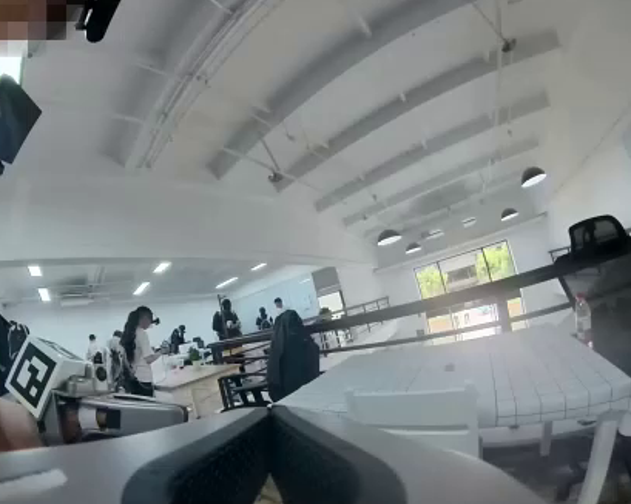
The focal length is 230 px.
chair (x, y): x=415, y=415
